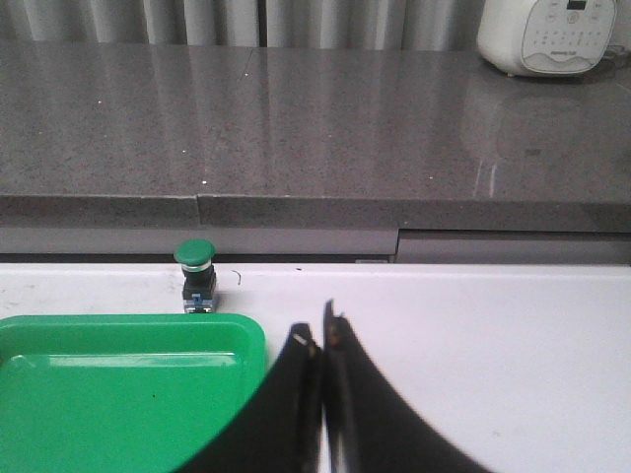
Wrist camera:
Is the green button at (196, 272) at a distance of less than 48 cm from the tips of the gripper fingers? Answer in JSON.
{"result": true}
